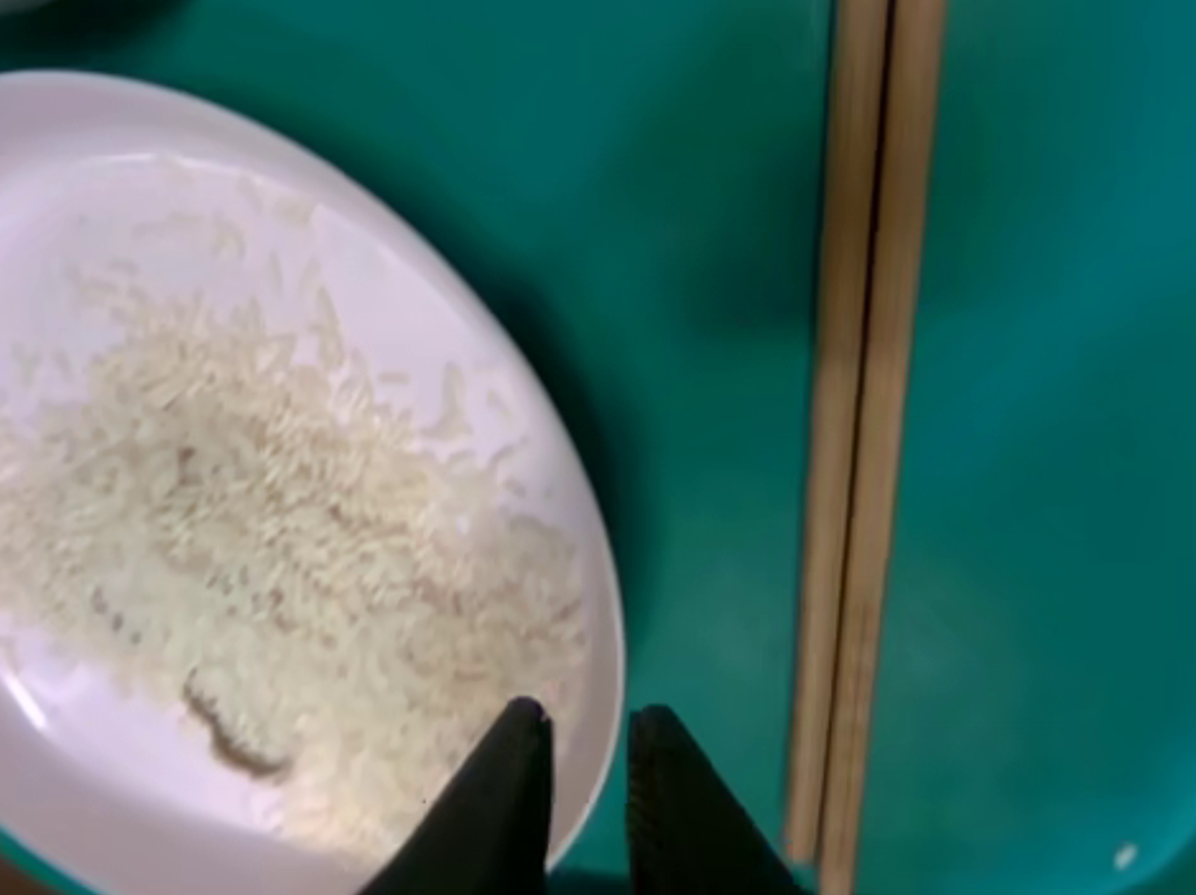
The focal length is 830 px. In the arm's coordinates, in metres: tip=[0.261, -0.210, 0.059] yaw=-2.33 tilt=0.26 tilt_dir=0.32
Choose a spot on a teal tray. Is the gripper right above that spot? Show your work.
Teal tray: pixel (1100, 371)
Spot straight below the gripper: (663, 523)
Gap right in the image: about 0.068 m
Gap up in the image: about 0.033 m
Image right, in the arm's axes = (cos(yaw), sin(yaw)) = (cos(-2.33), sin(-2.33)) = (-0.688, -0.725)
Image up, in the arm's axes = (-sin(yaw), cos(yaw)) = (0.725, -0.688)
Move = gap right * image right + gap up * image up = 0.068 * (-0.688, -0.725) + 0.033 * (0.725, -0.688) = (-0.023, -0.072) m
Goal = tip + move = (0.261, -0.210) + (-0.023, -0.072) = (0.238, -0.282) m
Length of the move = sqrt((-0.023)^2 + (-0.072)^2) = 0.076 m
Lined up (within 0.02 m)? 0.076 >= 0.02, so no
